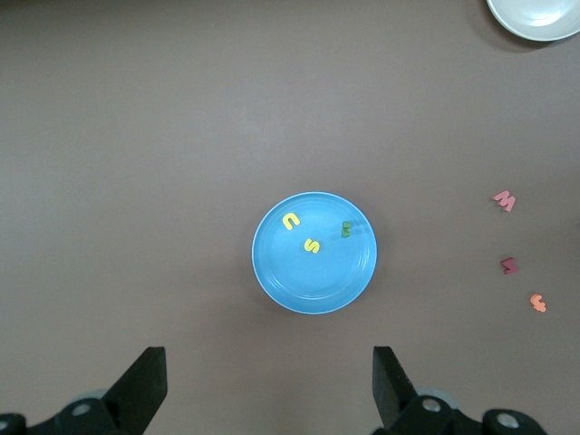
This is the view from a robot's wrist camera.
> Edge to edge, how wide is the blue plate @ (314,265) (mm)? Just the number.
196
